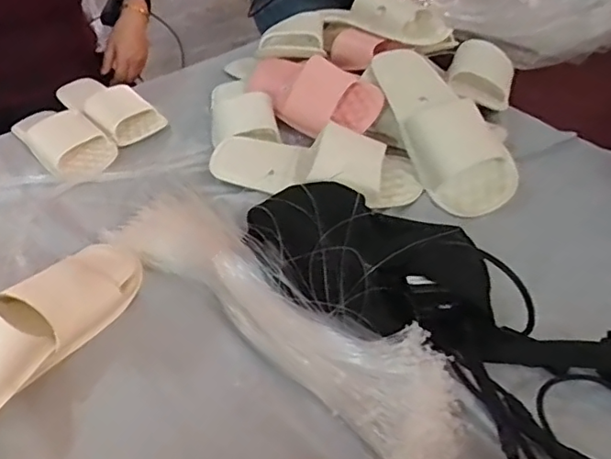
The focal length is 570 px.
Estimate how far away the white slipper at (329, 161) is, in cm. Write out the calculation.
Edge pixels: (210, 158), (422, 188)
Actual size parallel to the image plane ≈ 28.2 cm
Size in the image = √((422 − 210)² + (188 − 158)²) = 214 px
Distance from the camera = focal length × actual size / size in the image = 570 × 28.2 / 214 = 75.1 cm
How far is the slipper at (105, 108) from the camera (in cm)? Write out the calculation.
Edge pixels: (56, 93), (167, 124)
Actual size parallel to the image plane ≈ 18.8 cm
Size in the image = √((167 − 56)² + (124 − 93)²) = 115 px
Distance from the camera = focal length × actual size / size in the image = 570 × 18.8 / 115 = 93.2 cm
